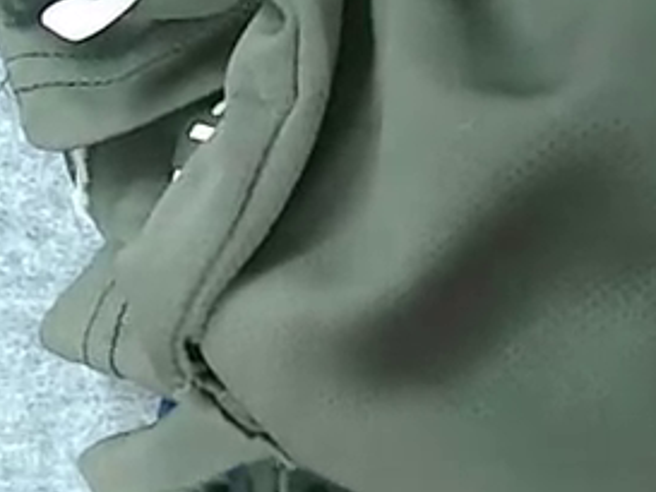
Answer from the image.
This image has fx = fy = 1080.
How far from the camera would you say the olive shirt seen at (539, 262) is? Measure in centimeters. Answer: 13.6 cm
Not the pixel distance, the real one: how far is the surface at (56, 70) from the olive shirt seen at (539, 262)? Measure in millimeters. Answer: 110 mm
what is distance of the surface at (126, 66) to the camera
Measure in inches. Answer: 7.9 in
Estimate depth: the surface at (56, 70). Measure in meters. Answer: 0.207 m
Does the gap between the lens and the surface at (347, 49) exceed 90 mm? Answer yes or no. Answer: Yes
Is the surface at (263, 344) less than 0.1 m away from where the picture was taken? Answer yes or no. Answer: No
